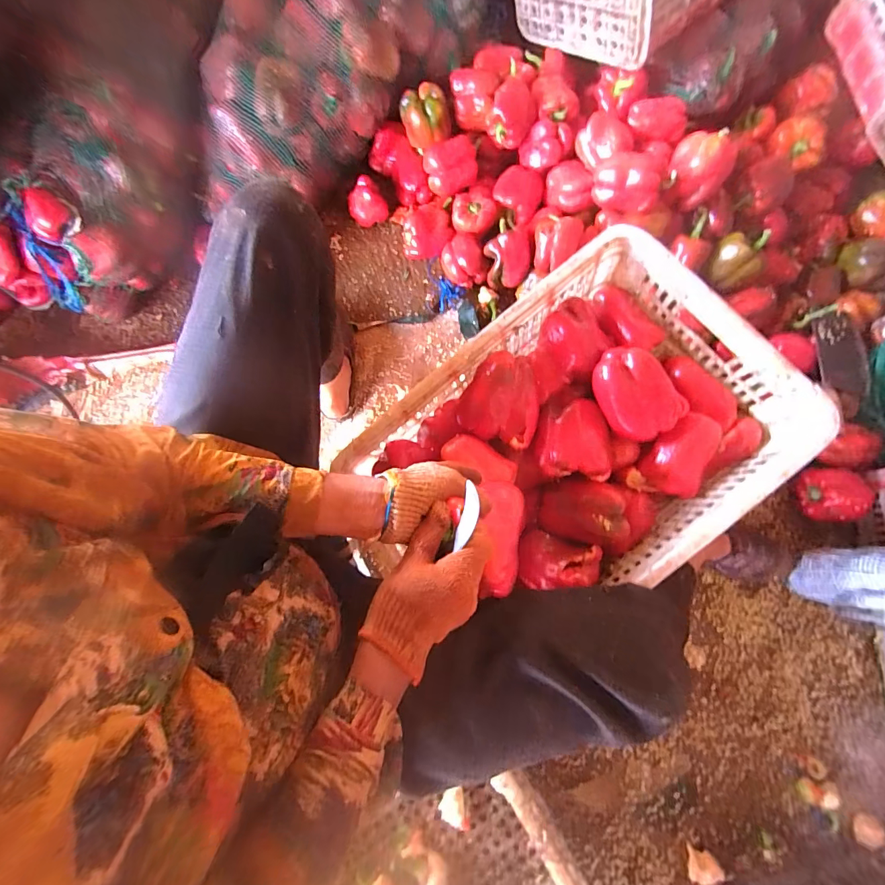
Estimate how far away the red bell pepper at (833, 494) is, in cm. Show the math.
Opposite edges: (792, 492), (875, 498)
Physical size ≈ 15.4 cm
Apparent size = √((875 − 792)² + (498 − 492)²) = 83 px
Focal length ≈ 430 px
Distance = focal length × physical size / apparent size = 430 × 15.4 / 83 = 79.8 cm
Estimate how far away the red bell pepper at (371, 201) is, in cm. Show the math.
Opposite edges: (359, 176), (385, 221)
Physical size ≈ 11.4 cm
Apparent size = √((385 − 359)² + (221 − 176)²) = 52 px
Distance = focal length × physical size / apparent size = 430 × 11.4 / 52 = 94.3 cm
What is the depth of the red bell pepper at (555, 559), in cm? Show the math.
Opposite edges: (518, 558), (602, 558)
Physical size ≈ 10.9 cm
Apparent size = 602 − 518 = 84 px
Distance = focal length × physical size / apparent size = 430 × 10.9 / 84 = 55.8 cm
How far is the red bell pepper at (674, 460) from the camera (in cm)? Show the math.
Opposite edges: (699, 413), (661, 493)
Physical size ≈ 12.1 cm
Apparent size = √((699 − 661)² + (493 − 413)²) = 89 px
Distance = focal length × physical size / apparent size = 430 × 12.1 / 89 = 58.5 cm
